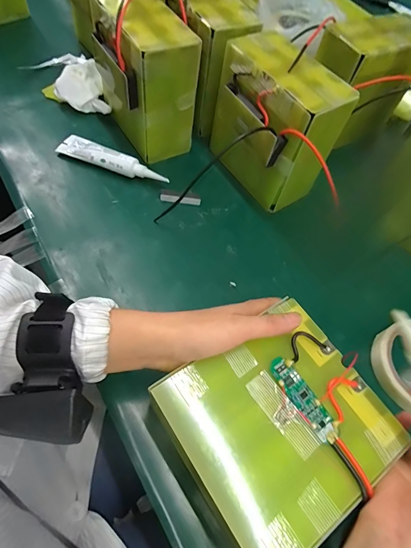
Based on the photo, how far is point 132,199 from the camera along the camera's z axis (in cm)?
42.2

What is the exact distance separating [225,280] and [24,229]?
237 mm

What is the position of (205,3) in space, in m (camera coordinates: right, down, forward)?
(0.000, -0.331, 0.400)

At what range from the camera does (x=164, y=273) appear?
14.65 inches

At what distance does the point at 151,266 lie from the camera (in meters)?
0.376

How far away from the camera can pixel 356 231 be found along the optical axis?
0.418 meters

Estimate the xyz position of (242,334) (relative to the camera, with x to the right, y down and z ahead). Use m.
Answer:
(0.028, 0.045, 0.245)

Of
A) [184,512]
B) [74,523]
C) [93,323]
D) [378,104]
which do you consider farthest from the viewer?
[378,104]

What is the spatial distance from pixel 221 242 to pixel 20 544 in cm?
35.3

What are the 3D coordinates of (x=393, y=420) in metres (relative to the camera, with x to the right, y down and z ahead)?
(0.140, 0.110, 0.244)

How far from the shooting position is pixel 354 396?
0.251 metres

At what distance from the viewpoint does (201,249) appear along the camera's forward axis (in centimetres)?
39.7

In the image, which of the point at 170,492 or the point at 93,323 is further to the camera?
the point at 170,492

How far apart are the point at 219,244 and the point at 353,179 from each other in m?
0.246

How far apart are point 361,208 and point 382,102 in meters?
0.181

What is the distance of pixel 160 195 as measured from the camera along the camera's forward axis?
423 millimetres

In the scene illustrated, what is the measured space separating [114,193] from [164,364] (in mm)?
259

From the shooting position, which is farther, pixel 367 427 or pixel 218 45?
pixel 218 45

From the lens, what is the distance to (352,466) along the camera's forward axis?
0.739 ft

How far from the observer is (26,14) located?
597 mm

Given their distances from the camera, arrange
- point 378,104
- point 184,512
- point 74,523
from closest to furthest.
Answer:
point 184,512 → point 74,523 → point 378,104

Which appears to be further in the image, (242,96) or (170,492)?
(242,96)

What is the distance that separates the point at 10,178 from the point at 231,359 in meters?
0.369
